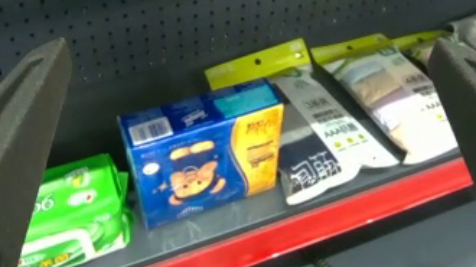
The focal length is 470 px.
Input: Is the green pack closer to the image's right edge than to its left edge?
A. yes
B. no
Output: B.
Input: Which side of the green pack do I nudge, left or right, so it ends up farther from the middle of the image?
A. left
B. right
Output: B.
